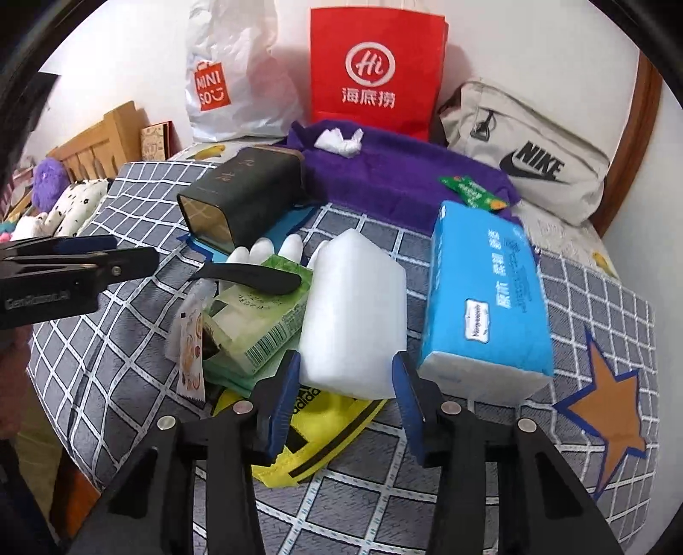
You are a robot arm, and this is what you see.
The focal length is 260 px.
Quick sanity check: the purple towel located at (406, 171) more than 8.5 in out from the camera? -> yes
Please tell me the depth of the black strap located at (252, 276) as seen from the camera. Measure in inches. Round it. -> The black strap located at (252, 276) lies at roughly 6 in from the camera.
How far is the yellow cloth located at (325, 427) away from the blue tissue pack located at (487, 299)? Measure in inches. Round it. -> The yellow cloth located at (325, 427) and the blue tissue pack located at (487, 299) sit about 5 in from each other.
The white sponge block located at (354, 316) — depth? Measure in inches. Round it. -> Looking through the camera, the white sponge block located at (354, 316) is about 5 in away.
